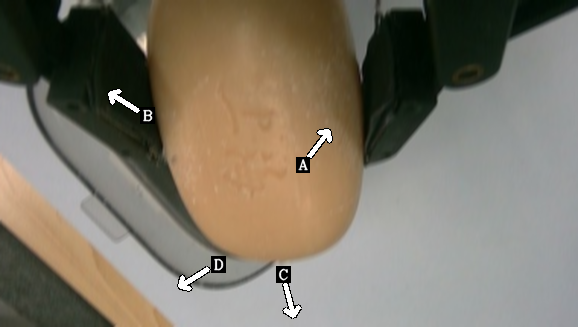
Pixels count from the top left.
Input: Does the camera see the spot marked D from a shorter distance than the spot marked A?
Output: nope
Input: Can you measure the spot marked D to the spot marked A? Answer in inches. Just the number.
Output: 7.4
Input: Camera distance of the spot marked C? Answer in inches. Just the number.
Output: 8.9
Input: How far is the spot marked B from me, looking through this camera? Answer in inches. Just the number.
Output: 2.8
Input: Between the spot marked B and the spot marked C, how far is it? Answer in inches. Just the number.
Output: 7.9
